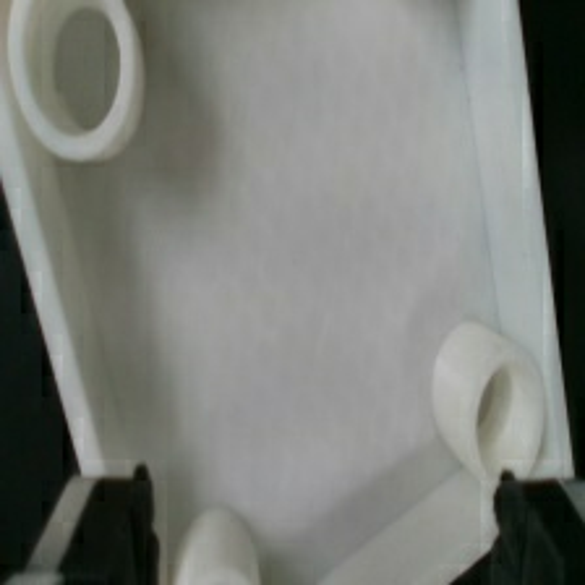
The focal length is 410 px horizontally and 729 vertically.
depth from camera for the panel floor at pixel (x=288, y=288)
160 mm
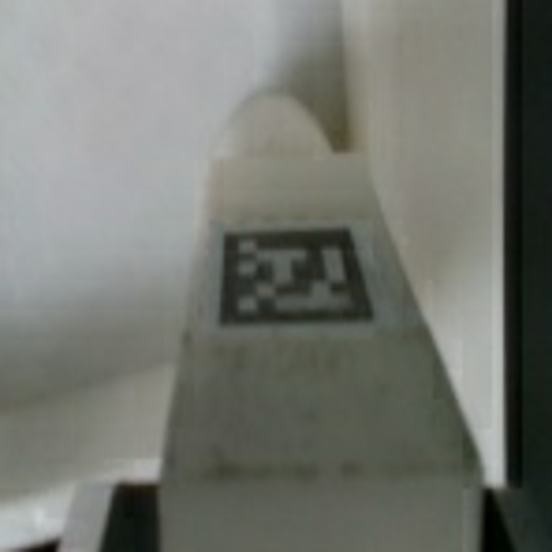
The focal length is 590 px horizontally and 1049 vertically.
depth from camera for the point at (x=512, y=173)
151 mm
